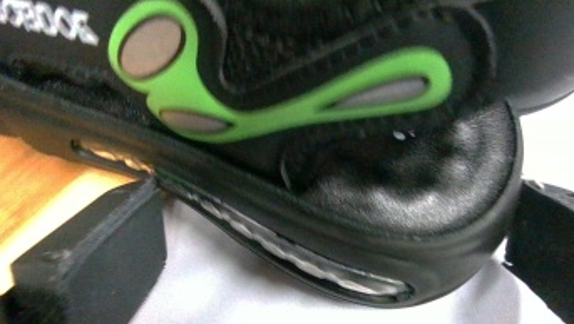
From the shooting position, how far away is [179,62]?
0.247 ft

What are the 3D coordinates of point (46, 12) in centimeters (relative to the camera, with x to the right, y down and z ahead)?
(-5.1, -3.2, 7.9)

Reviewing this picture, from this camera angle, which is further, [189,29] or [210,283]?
[210,283]

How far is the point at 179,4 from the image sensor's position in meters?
0.069

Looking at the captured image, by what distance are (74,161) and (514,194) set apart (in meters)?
0.120

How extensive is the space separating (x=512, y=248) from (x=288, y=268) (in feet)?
0.182

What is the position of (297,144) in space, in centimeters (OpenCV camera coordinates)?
(0.2, -0.4, 7.9)

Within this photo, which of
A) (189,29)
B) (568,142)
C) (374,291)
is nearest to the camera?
(189,29)

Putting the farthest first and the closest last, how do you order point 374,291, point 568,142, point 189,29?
point 568,142 > point 374,291 > point 189,29

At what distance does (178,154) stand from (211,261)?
0.035 m

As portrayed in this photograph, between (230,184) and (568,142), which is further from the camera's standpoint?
(568,142)

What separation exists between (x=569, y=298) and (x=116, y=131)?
0.354 ft

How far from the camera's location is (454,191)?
0.083m

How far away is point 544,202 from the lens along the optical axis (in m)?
0.073

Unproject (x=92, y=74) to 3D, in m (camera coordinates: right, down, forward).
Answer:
(-0.045, -0.020, 0.086)

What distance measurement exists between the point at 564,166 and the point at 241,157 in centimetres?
10.3

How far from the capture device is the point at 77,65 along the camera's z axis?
8.6cm

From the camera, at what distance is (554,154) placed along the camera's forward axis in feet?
0.375

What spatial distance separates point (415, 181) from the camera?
85 mm

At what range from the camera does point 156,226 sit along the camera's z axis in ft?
0.282

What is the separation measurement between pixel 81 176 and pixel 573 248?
5.14 inches

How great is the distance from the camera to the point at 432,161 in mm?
87

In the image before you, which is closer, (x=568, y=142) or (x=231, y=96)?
(x=231, y=96)
